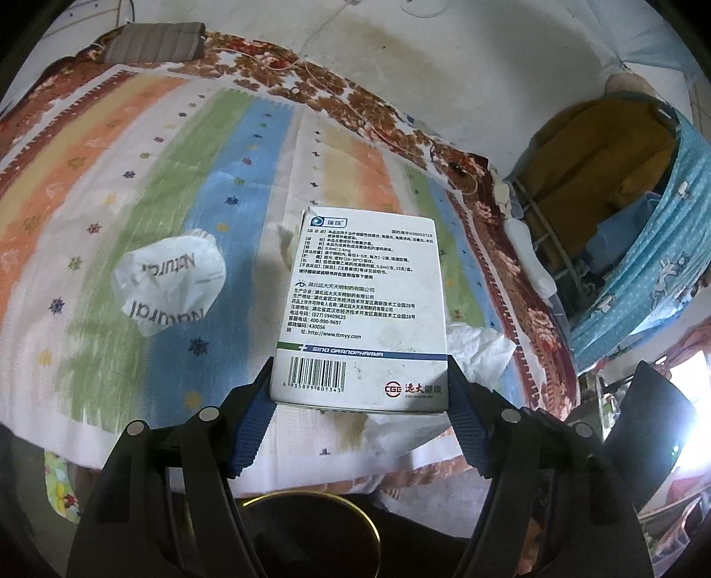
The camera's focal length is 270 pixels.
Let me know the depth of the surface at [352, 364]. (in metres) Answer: 0.102 metres
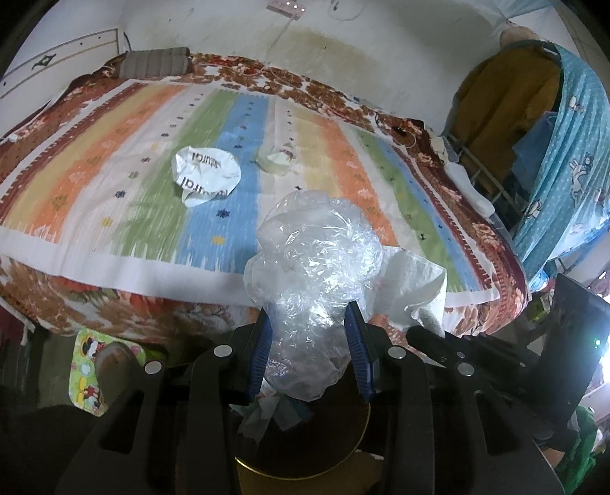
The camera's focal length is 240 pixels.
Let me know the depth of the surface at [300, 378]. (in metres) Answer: 0.109 metres
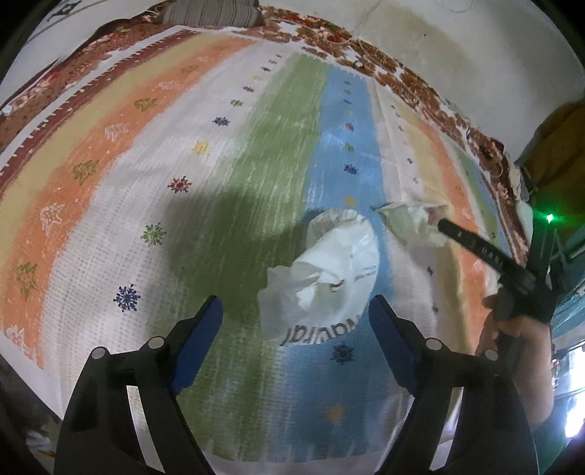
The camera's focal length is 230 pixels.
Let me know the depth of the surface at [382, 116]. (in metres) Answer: 0.438 metres
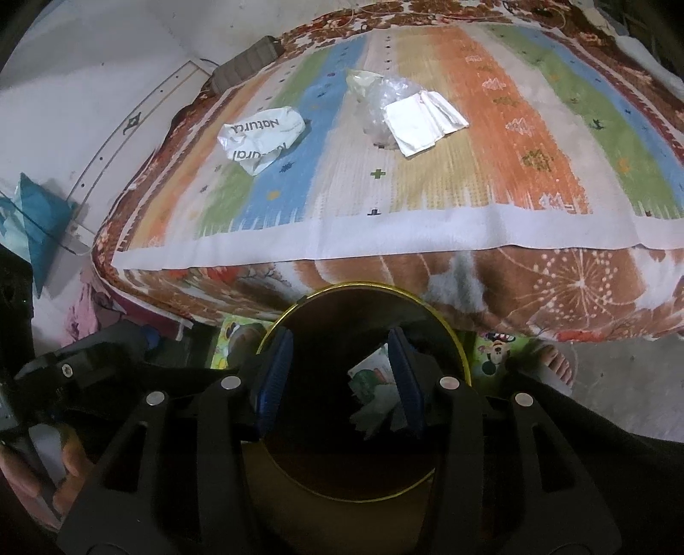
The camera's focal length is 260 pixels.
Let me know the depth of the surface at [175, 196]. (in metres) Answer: 0.499 metres
